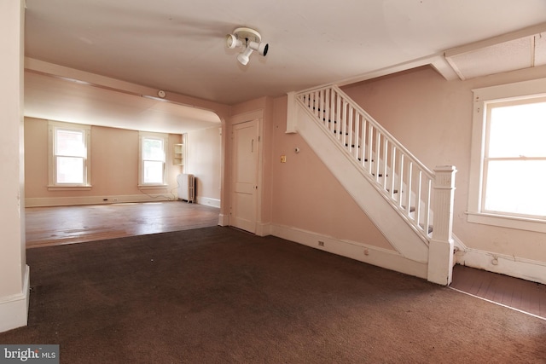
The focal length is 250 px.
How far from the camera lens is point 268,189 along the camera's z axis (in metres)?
4.62

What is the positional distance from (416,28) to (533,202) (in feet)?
8.06

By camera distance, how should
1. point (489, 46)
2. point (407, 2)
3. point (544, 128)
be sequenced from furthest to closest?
1. point (544, 128)
2. point (489, 46)
3. point (407, 2)

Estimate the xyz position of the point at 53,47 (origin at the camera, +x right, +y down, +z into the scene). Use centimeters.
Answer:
(-245, -151, 277)

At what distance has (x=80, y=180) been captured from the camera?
7.73 meters

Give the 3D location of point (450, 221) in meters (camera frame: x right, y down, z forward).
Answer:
(1.90, 0.42, 2.65)

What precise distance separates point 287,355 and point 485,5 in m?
2.92

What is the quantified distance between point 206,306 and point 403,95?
3813mm

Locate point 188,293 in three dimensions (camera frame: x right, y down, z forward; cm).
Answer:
(-80, 106, 235)

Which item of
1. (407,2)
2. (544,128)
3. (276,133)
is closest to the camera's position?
(407,2)

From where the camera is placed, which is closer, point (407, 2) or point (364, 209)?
point (407, 2)

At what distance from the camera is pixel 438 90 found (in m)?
3.41

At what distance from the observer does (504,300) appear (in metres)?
2.37

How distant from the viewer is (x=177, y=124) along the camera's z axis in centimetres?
757

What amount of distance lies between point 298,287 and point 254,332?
2.67 ft

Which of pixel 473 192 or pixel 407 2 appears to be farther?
pixel 473 192

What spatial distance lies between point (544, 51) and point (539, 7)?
0.85 meters

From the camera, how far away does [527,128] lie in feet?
9.58

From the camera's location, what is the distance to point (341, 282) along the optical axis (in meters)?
2.66

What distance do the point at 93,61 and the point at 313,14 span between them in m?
2.80

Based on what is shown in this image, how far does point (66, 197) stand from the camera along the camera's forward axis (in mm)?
7535

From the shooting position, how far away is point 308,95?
4027 millimetres
